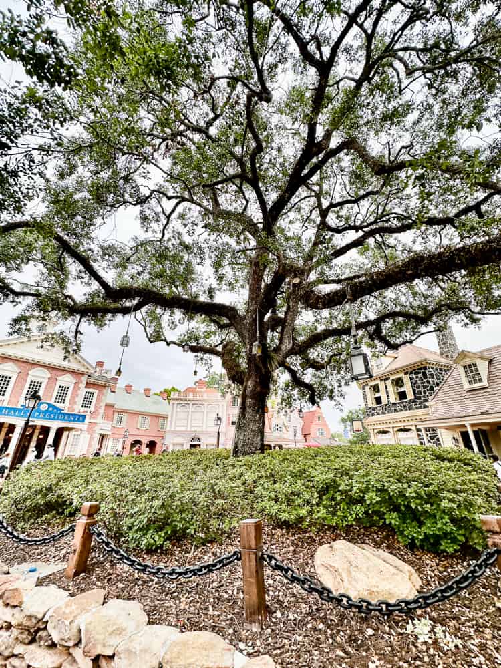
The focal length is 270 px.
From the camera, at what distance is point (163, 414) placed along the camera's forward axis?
29.7 metres

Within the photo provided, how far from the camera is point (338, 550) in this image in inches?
112

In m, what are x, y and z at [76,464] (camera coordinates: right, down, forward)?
(-4.04, 3.04, 6.38)

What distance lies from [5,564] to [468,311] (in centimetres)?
1027

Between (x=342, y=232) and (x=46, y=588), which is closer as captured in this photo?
(x=46, y=588)

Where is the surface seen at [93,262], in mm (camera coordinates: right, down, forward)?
(-4363, -1992, 7617)

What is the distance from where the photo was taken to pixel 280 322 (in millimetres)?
8711

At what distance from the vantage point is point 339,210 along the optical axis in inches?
317

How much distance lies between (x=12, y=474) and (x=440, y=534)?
7.93m

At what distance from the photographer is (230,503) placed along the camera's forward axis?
3422 mm

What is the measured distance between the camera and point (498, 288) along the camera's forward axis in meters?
6.24

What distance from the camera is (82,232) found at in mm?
7168

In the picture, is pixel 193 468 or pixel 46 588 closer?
pixel 46 588

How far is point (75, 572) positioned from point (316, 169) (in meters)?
8.32

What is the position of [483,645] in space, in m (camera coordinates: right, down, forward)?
(1.67, 2.23, 1.97)

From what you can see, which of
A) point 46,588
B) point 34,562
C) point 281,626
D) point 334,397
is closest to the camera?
point 281,626

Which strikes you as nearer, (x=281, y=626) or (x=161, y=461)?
(x=281, y=626)

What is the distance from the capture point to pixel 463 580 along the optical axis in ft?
6.62

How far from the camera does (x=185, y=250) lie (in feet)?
27.6

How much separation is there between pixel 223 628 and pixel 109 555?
73.9 inches

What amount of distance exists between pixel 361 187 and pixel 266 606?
851cm

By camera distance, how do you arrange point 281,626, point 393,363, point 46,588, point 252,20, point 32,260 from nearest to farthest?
1. point 281,626
2. point 46,588
3. point 252,20
4. point 32,260
5. point 393,363

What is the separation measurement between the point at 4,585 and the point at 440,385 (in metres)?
15.5
